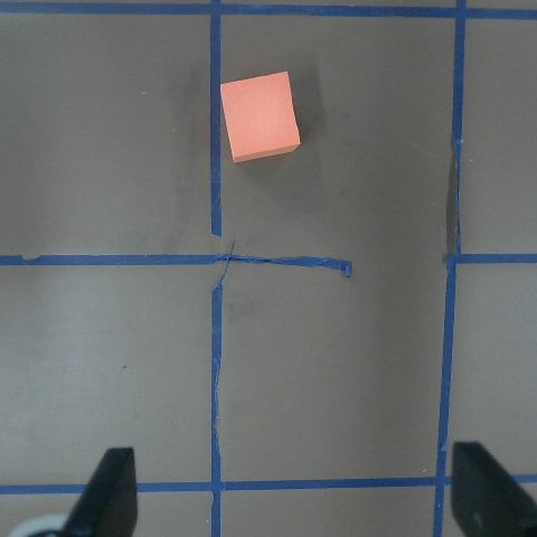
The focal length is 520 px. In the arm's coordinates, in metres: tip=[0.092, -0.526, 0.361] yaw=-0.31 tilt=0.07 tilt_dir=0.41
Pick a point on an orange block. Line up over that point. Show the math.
Orange block: at (257, 106)
Where the gripper would land: (247, 308)
Gap right in the image ≈ 0.010 m
Gap up in the image ≈ 0.183 m
Image right, in the arm's axes = (cos(yaw), sin(yaw)) = (cos(-0.31), sin(-0.31)) = (0.952, -0.305)
Image up, in the arm's axes = (-sin(yaw), cos(yaw)) = (0.305, 0.952)
Move = gap right × image right + gap up × image up = 0.010 × (0.952, -0.305) + 0.183 × (0.305, 0.952) = (0.065, 0.171) m
Target = tip + move = (0.092, -0.526) + (0.065, 0.171) = (0.157, -0.355) m
Distance to move = √(0.065² + 0.171²) = 0.183 m
Lined up to begin with (within 0.02 m)? 0.183 ≥ 0.02, so no
